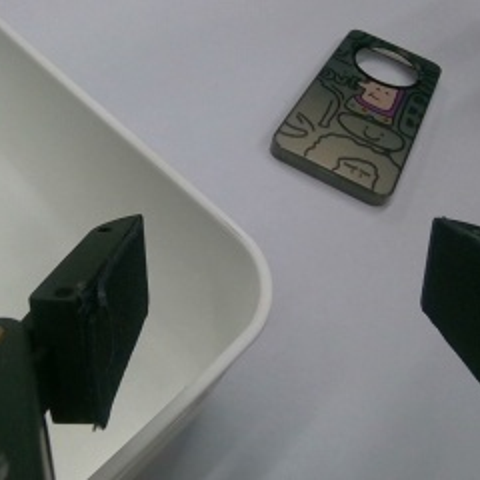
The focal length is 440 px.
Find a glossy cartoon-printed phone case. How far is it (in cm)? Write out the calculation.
Pixel: (343, 139)
Endpoints: (309, 87), (413, 139)
Size in the image = √((413 - 309)² + (139 - 87)²) = 116 px
Actual size ≈ 7.6 cm
Distance from the camera = focal length × actual size / size in the image = 440 × 7.6 / 116 = 28.8 cm
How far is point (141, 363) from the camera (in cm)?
18.6
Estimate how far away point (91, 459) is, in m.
0.165
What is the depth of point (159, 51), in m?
0.308
